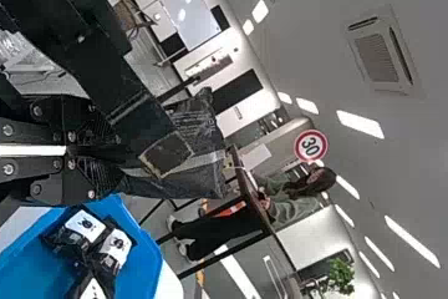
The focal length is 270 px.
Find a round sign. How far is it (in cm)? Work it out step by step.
Position in the image: (310, 141)
Endpoints: (295, 145), (327, 145)
Span in pixels = 327 - 295 = 32 px
Real span ≈ 42.6 cm
Distance from the camera = focal length × real span / span in pixels = 270 × 42.6 / 32 = 359.4 cm
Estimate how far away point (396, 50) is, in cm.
248.8
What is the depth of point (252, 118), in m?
6.85
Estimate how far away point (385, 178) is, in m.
4.06
